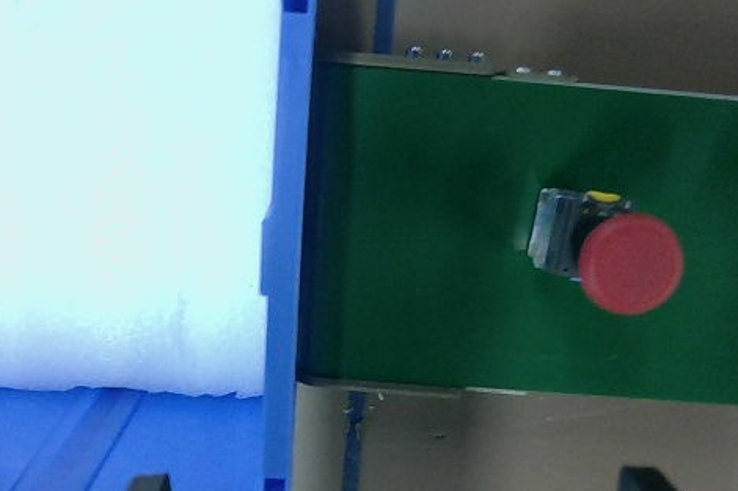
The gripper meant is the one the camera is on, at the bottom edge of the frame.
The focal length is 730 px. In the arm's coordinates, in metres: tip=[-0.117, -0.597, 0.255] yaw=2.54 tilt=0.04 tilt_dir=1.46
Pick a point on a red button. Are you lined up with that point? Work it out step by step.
Red button: at (630, 256)
Going straight down, the gripper lands at: (354, 289)
Error right in the picture ~ 0.103 m
Error up in the picture ~ 0.027 m
Picture right, in the arm's axes = (cos(yaw), sin(yaw)) = (cos(2.54), sin(2.54)) = (-0.824, 0.566)
Picture up, in the arm's axes = (-sin(yaw), cos(yaw)) = (-0.566, -0.824)
Move = error right * picture right + error up * picture up = 0.103 * (-0.824, 0.566) + 0.027 * (-0.566, -0.824) = (-0.100, 0.036) m
Target = tip + move = (-0.117, -0.597) + (-0.100, 0.036) = (-0.217, -0.561) m
Distance to move = sqrt((-0.100)**2 + 0.036**2) = 0.106 m
Lined up (within 0.02 m)? 0.106 >= 0.02, so no
